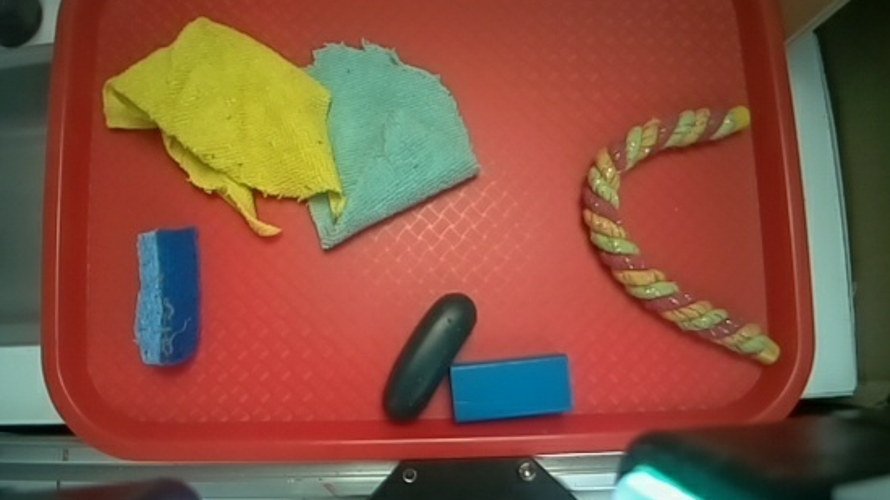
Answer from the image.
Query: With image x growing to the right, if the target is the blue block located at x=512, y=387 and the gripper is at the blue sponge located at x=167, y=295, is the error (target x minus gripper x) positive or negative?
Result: Positive.
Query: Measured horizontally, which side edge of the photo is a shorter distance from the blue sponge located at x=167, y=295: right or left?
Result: Left.
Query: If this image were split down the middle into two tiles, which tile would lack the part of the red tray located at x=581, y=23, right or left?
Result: Left.
